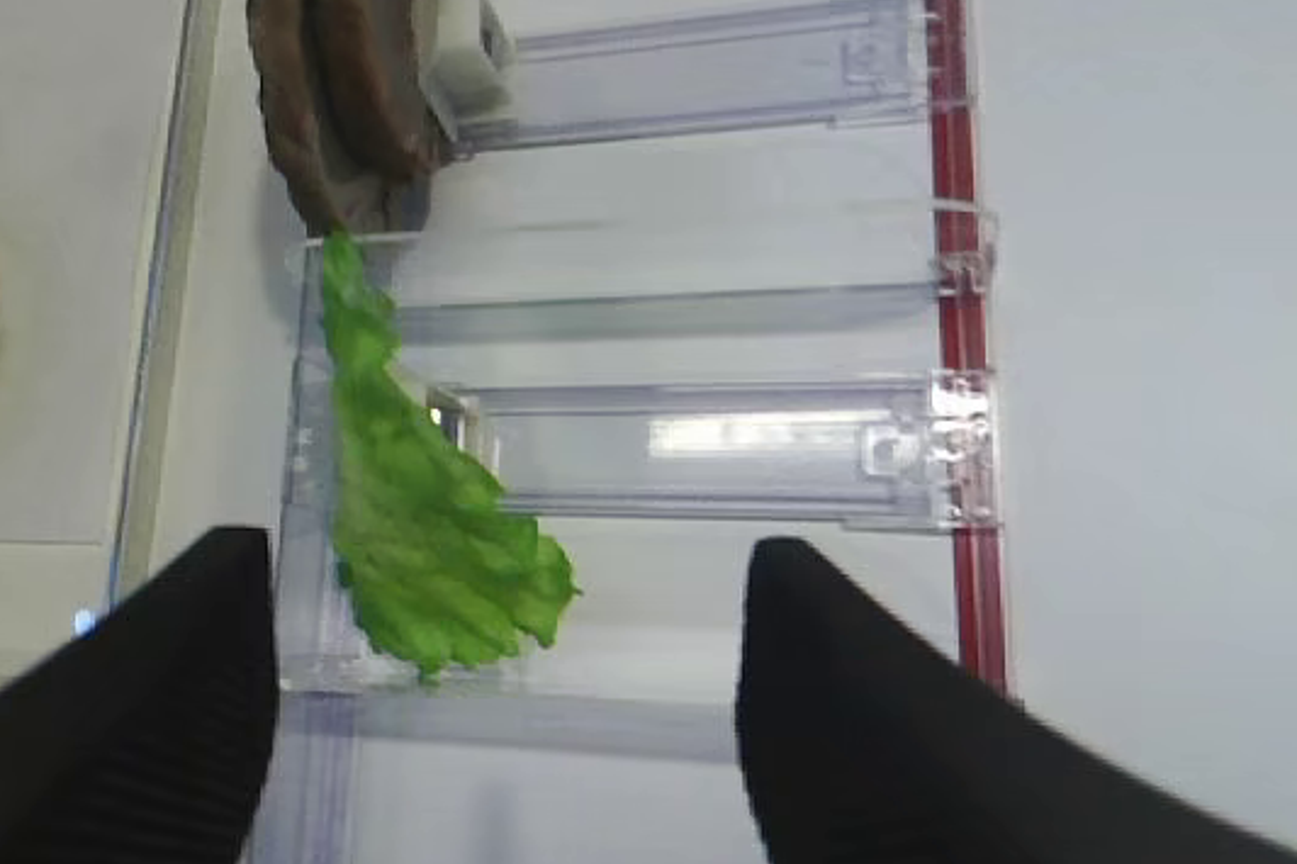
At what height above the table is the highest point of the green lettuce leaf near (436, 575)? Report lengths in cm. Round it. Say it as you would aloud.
ten centimetres
